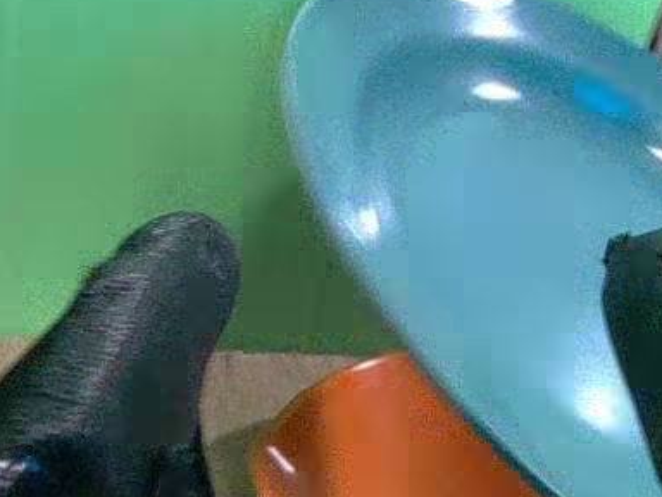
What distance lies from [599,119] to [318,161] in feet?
0.506

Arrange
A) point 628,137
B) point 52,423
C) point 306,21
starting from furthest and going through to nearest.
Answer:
point 628,137
point 306,21
point 52,423

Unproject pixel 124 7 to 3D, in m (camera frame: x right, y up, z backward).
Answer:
(-0.102, 0.119, -0.343)

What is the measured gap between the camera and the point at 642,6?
1.347 feet

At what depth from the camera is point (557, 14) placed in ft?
0.825

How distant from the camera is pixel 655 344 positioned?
0.085 metres

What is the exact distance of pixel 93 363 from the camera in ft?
0.221

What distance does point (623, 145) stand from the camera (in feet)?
0.810

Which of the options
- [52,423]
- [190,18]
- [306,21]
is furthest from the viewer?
[190,18]

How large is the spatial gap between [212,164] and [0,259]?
4.91 inches

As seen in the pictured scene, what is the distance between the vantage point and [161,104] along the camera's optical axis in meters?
0.369

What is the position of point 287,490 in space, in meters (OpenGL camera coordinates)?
(-0.018, -0.104, -0.310)

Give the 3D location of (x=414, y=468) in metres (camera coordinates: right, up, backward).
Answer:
(0.045, -0.115, -0.375)

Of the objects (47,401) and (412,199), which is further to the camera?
(412,199)

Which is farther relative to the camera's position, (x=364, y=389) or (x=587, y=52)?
(x=364, y=389)

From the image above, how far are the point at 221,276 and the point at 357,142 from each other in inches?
3.09

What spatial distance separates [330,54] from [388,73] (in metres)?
0.027

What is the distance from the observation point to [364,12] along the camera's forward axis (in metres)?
0.200

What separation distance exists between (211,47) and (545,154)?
206 mm

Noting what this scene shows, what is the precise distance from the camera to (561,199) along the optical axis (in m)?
0.211

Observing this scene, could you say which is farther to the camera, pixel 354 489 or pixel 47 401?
pixel 354 489

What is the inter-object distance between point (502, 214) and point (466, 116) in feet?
0.127

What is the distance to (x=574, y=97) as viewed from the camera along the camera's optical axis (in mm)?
248
